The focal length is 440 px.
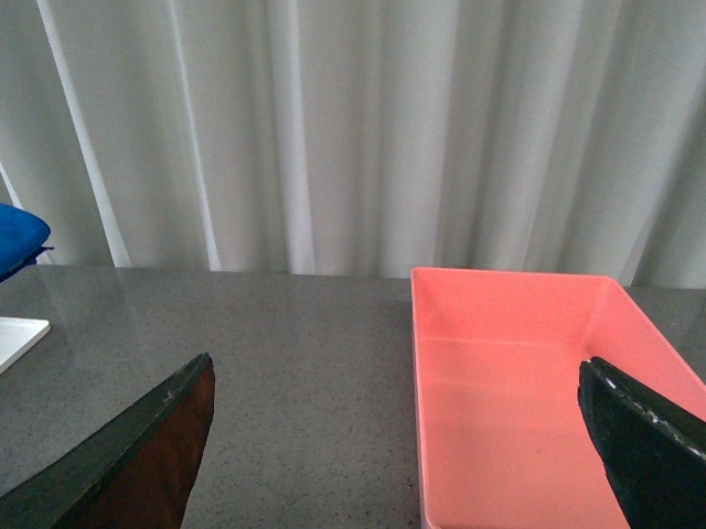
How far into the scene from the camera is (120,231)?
731 millimetres

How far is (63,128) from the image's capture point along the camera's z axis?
26.53 inches

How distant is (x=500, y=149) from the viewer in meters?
0.63

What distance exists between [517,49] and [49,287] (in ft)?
2.59

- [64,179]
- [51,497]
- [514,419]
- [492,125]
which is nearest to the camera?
[51,497]

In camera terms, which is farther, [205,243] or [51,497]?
[205,243]

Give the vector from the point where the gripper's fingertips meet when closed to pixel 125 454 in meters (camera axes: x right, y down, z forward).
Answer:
(-0.044, 0.007, -0.031)

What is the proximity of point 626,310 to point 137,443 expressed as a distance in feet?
1.76

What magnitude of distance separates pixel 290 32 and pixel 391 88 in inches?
5.92

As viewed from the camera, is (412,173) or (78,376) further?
(412,173)

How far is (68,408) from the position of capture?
483 mm

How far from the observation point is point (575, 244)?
2.348ft

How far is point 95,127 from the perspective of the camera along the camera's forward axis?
63.5cm

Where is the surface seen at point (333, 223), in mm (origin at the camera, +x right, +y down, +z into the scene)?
(-32, -75, 710)

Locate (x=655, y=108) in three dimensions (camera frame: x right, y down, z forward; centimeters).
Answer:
(39.7, -21.2, 57.0)

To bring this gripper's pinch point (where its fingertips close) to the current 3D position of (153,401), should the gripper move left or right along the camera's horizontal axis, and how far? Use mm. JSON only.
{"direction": "left", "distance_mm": 45}

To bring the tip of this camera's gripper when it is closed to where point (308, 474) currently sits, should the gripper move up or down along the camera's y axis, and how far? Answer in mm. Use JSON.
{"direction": "down", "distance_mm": 171}

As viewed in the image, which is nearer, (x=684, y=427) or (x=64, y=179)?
(x=684, y=427)

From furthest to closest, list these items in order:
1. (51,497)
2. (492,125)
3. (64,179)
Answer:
(64,179)
(492,125)
(51,497)

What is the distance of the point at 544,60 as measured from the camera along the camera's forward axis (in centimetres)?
54.1

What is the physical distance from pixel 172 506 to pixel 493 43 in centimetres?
63.2

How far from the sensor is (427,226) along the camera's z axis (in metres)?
0.68

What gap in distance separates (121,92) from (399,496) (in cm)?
64.0

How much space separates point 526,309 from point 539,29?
0.35 m

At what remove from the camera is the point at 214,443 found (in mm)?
443

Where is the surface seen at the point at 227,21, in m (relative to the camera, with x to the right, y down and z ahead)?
(-0.166, -0.330, 0.578)

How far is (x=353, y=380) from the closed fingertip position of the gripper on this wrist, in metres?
0.44
